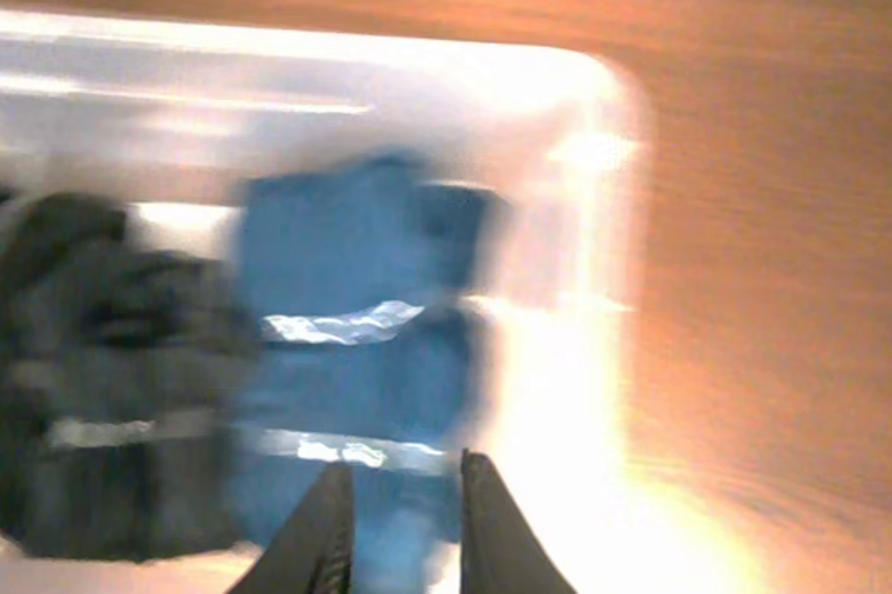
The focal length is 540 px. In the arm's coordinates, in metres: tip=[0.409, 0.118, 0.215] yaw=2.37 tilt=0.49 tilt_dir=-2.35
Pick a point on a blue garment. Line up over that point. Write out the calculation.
Blue garment: at (354, 342)
Going straight down, the gripper lands at: (382, 388)
Gap right in the image ~ -0.012 m
Gap up in the image ~ 0.020 m
Image right, in the arm's axes = (cos(yaw), sin(yaw)) = (cos(2.37), sin(2.37)) = (-0.717, 0.697)
Image up, in the arm's axes = (-sin(yaw), cos(yaw)) = (-0.697, -0.717)
Move = gap right * image right + gap up * image up = -0.012 * (-0.717, 0.697) + 0.020 * (-0.697, -0.717) = (-0.005, -0.023) m
New position = tip + move = (0.409, 0.118) + (-0.005, -0.023) = (0.404, 0.095) m
Length of the move = sqrt((-0.005)**2 + (-0.023)**2) = 0.024 m
Lined up to begin with (within 0.02 m)? 0.024 >= 0.02, so no
